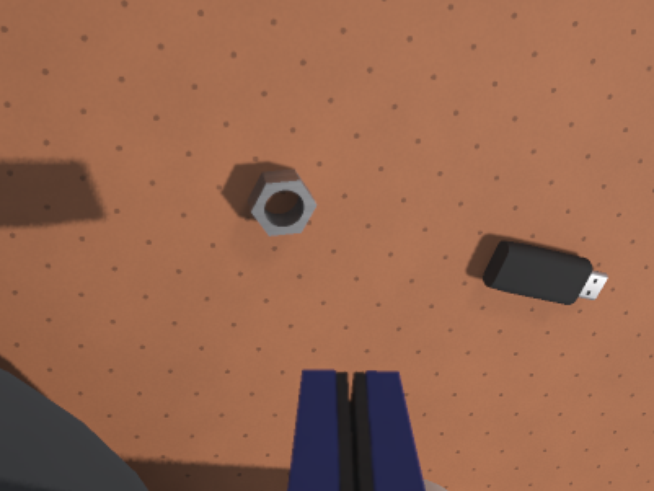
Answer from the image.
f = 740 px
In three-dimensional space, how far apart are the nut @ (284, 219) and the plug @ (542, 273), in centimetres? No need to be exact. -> 7
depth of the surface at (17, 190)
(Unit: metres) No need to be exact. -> 0.15
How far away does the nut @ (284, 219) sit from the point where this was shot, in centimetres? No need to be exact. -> 17
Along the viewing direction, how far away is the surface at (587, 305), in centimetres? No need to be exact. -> 20
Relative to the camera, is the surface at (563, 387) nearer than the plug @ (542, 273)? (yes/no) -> No.
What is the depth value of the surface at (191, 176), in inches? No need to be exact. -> 6
